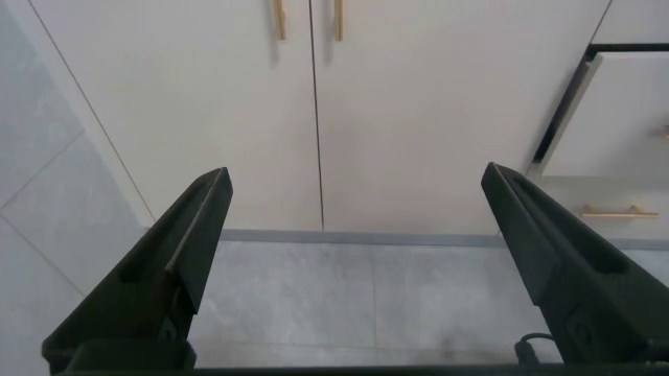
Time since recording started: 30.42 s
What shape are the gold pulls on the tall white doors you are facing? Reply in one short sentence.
They are slim, straight bars.
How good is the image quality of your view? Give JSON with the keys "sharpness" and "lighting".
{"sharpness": "slightly soft", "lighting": "fairly even, muted indoor light"}
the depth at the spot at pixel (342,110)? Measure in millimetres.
about 578 mm
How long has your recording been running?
30.42 seconds
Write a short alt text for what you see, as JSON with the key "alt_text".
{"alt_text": "Two black gripper fingers in front of white cabinets with gold handles, above a grey tiled floor"}
